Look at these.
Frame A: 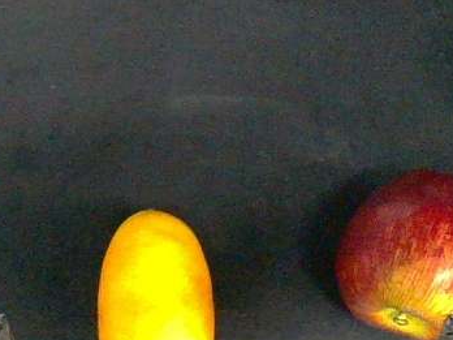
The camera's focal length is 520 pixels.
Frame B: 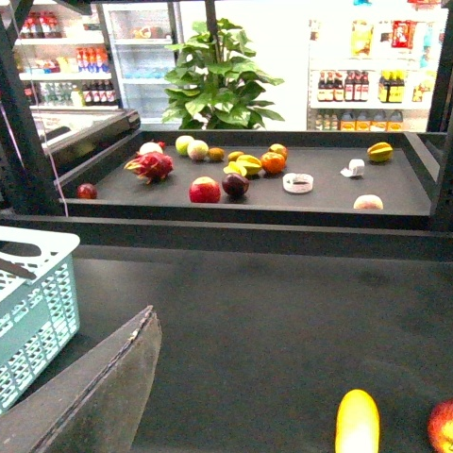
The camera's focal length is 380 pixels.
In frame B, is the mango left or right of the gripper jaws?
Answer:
right
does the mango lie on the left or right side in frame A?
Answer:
left
